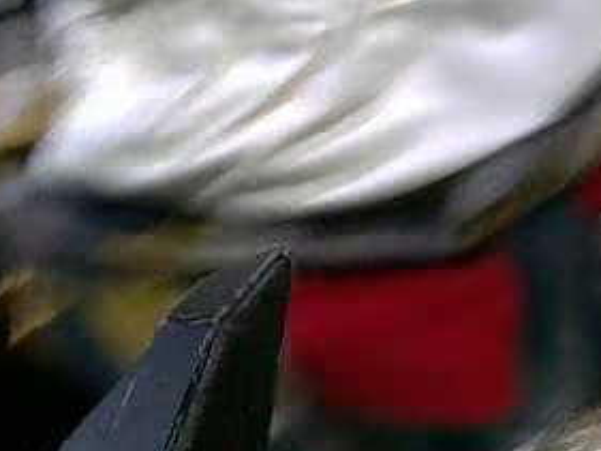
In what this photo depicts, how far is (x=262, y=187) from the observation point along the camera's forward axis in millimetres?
306

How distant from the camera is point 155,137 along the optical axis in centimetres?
31.2

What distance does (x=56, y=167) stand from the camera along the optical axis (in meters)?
0.332

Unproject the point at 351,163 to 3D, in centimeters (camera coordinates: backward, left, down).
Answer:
(-29.4, -1.7, -2.1)

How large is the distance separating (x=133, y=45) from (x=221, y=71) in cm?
4.6

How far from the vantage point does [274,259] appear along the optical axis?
0.352ft

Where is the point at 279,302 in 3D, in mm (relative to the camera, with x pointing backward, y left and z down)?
(-107, 2, 9)

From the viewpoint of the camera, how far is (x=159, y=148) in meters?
0.309

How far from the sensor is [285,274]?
0.111 m

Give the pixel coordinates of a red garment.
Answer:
(409, 328)

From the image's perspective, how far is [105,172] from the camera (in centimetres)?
31.8

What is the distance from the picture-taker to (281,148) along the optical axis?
0.953 feet
